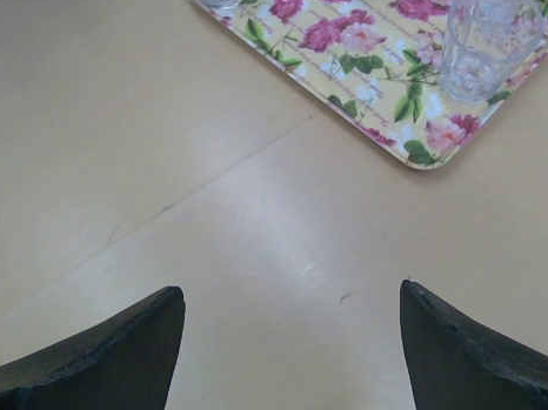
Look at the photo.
If a hook dragged the floral tray at x=366, y=54 horizontally until it reached the nearer side edge of the picture, would it move right or left? -> Right
Which vertical line of a 3x3 composition grid lies closer to the floral tray at x=366, y=54: left or right? -> Right
